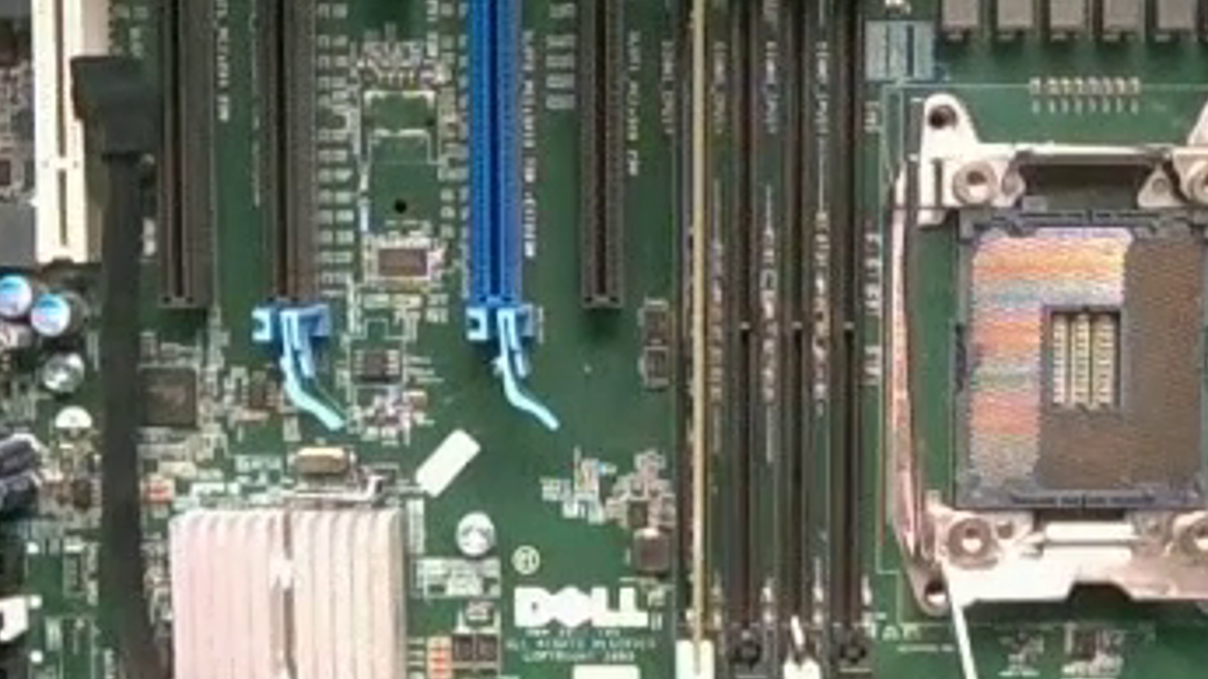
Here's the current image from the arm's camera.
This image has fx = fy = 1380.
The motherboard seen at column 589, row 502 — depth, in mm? About 278 millimeters
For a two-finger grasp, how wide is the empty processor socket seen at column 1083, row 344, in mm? About 49 millimeters
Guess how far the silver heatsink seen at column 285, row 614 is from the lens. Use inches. About 11 inches
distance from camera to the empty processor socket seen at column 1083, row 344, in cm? About 27 centimeters
